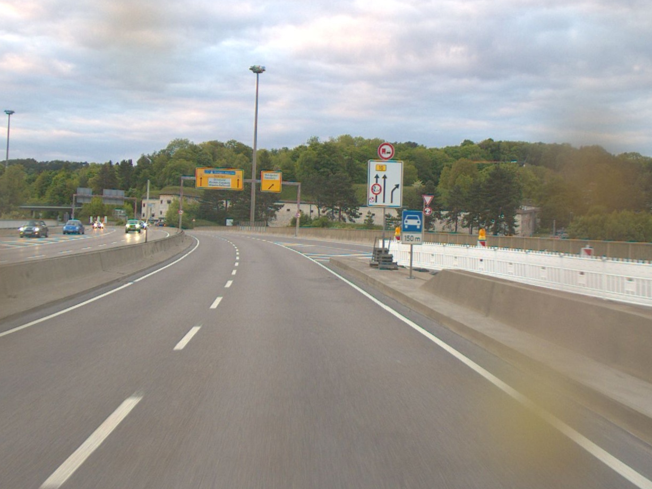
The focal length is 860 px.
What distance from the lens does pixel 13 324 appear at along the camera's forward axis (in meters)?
14.3

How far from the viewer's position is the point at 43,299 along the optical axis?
17487 mm

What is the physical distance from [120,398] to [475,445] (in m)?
3.42

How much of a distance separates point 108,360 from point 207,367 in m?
1.40

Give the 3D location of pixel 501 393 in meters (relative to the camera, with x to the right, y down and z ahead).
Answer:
(1.71, 1.38, 8.38)

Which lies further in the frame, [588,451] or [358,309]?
[358,309]

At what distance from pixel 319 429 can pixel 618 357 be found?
3.85 metres

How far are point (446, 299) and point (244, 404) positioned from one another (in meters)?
10.2

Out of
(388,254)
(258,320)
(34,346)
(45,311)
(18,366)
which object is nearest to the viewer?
(18,366)

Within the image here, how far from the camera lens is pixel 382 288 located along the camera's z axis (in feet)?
76.4

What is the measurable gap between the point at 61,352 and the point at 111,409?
393cm

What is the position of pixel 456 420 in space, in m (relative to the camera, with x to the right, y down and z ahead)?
(1.10, 1.40, 7.20)

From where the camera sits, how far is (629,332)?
8860 millimetres

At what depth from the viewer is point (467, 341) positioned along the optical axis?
12334 millimetres

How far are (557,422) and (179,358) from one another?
16.6 feet

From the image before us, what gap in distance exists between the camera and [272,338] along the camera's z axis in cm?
1240

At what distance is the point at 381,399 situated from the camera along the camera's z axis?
8.12 meters

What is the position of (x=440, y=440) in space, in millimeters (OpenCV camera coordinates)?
(874, 1417, 6548)

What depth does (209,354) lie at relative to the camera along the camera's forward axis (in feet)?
36.1

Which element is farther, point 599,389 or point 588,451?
point 599,389

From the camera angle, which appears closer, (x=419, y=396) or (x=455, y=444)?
(x=455, y=444)

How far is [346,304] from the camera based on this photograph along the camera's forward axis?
18.8m

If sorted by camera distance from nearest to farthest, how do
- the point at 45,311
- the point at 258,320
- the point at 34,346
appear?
the point at 34,346 → the point at 258,320 → the point at 45,311
